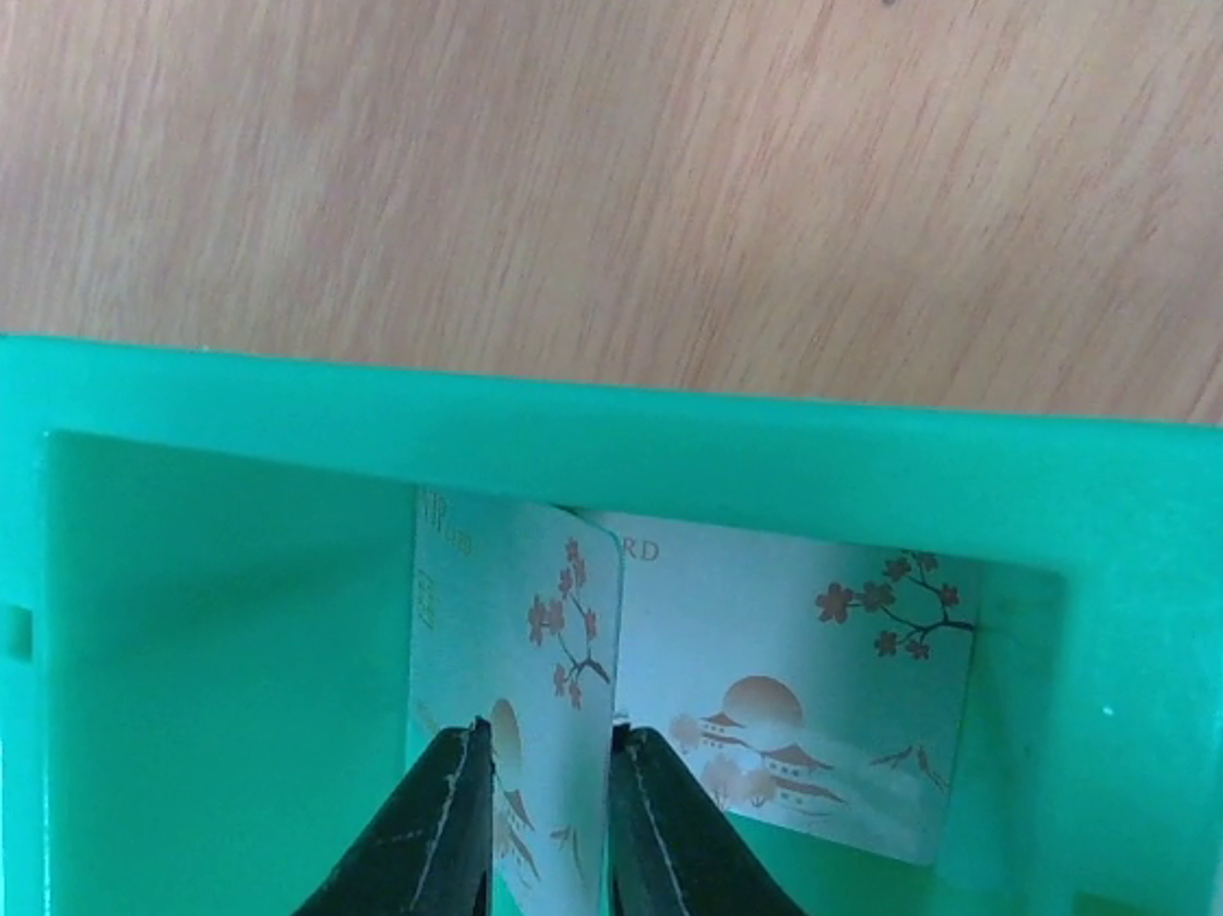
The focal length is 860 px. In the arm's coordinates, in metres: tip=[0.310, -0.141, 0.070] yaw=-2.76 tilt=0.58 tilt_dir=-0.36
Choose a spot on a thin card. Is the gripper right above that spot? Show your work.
Thin card: pixel (798, 666)
Spot straight below the gripper: (688, 652)
Error right in the image ≈ 0.018 m
Error up in the image ≈ 0.000 m
Image right, in the arm's axes = (cos(yaw), sin(yaw)) = (cos(-2.76), sin(-2.76)) = (-0.928, -0.372)
Image up, in the arm's axes = (-sin(yaw), cos(yaw)) = (0.372, -0.928)
Move = error right × image right + error up × image up = 0.018 × (-0.928, -0.372) + 0.000 × (0.372, -0.928) = (-0.017, -0.007) m
New position = tip + move = (0.310, -0.141) + (-0.017, -0.007) = (0.293, -0.148) m
Length of the move = √((-0.017)² + (-0.007)²) = 0.018 m
Lined up (within 0.02 m)? 0.018 < 0.02, so yes
